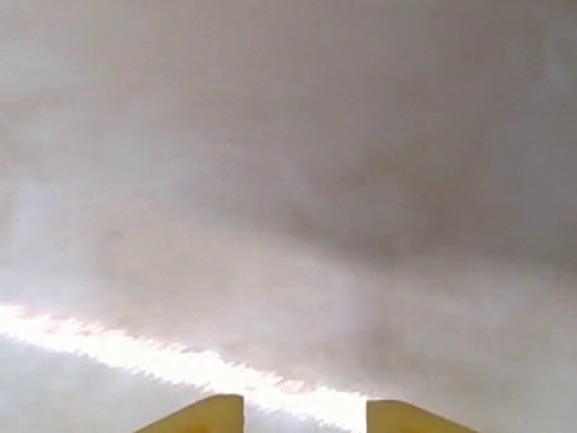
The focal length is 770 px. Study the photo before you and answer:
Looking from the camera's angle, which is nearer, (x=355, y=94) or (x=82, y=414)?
(x=355, y=94)

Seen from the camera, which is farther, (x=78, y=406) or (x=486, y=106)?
(x=78, y=406)

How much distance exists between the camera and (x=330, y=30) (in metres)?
0.110

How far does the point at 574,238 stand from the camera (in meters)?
0.115

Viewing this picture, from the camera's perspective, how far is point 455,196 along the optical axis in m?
0.116

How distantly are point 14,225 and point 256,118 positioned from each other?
0.045 meters

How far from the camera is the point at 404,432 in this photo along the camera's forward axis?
0.084 metres

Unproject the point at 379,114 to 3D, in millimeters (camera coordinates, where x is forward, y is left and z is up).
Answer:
(113, -13, 15)

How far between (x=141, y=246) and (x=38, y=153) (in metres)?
0.022

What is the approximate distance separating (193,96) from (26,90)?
27mm

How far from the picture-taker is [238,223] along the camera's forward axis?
122 millimetres

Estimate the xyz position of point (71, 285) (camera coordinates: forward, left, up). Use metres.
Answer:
(0.129, 0.036, -0.011)

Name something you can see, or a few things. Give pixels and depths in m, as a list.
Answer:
- pale table (383, 65): 0.111 m

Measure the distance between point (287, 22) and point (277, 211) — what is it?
0.096 feet

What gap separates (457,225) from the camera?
117 millimetres

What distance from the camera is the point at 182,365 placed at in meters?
0.131

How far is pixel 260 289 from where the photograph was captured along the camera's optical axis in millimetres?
125
